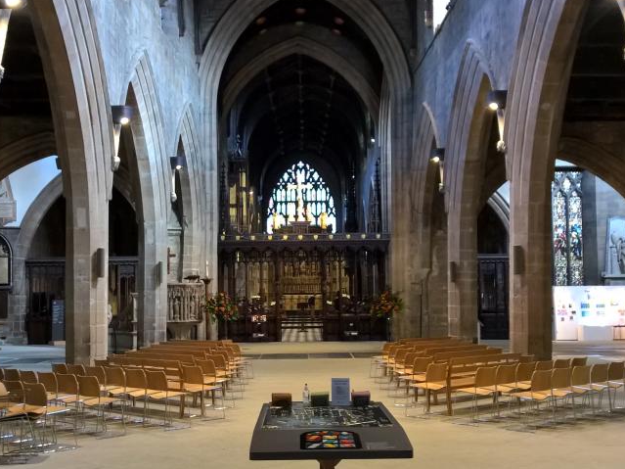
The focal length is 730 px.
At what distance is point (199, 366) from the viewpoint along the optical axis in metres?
9.66

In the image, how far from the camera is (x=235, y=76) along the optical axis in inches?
1107

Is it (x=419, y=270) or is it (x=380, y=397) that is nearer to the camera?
(x=380, y=397)

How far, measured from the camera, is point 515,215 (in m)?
12.8

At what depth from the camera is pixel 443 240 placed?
2270cm

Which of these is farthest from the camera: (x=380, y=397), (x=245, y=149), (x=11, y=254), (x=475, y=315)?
(x=245, y=149)

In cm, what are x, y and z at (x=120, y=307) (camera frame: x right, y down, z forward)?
(-698, 268, 2677)

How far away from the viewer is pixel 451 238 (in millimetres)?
17677

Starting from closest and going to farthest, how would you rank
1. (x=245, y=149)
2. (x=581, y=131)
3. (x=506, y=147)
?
(x=506, y=147), (x=581, y=131), (x=245, y=149)

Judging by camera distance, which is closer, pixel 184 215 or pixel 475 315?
pixel 475 315

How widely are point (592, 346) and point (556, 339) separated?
2057mm

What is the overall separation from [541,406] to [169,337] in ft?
38.5

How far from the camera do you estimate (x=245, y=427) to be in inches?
340

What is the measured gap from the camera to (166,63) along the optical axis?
1908 cm

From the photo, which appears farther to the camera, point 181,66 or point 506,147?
point 181,66

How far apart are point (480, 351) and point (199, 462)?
268 inches

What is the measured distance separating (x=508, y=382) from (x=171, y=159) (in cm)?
1185

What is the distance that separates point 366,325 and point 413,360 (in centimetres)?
1339

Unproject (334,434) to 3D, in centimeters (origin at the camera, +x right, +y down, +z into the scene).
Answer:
(12, 115, 418)

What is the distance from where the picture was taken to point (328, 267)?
31.7m

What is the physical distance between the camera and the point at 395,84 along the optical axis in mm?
23808

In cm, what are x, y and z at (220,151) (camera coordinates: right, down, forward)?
(-357, -323, 2879)

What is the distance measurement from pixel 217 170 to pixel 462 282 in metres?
11.5
